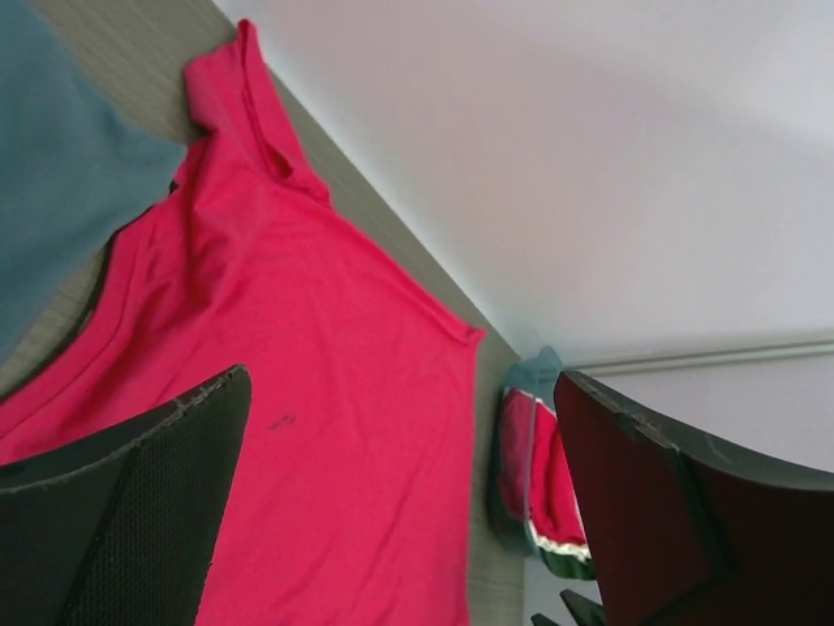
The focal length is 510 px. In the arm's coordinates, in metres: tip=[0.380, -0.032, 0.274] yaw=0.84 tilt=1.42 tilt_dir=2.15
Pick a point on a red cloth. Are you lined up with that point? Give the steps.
Red cloth: pixel (322, 453)
Where the gripper would land, going straight down: (2, 445)
Error right in the picture: about 0.260 m
Error up in the picture: about 0.026 m
Picture right, in the arm's axes = (cos(yaw), sin(yaw)) = (cos(0.84), sin(0.84)) = (0.667, 0.745)
Picture up, in the arm's axes = (-sin(yaw), cos(yaw)) = (-0.745, 0.667)
Move = error right * picture right + error up * picture up = 0.260 * (0.667, 0.745) + 0.026 * (-0.745, 0.667) = (0.154, 0.211) m
New position = tip + move = (0.380, -0.032) + (0.154, 0.211) = (0.534, 0.179) m
Length of the move = sqrt(0.154^2 + 0.211^2) = 0.261 m
Lined up (within 0.02 m)? 0.261 >= 0.02, so no
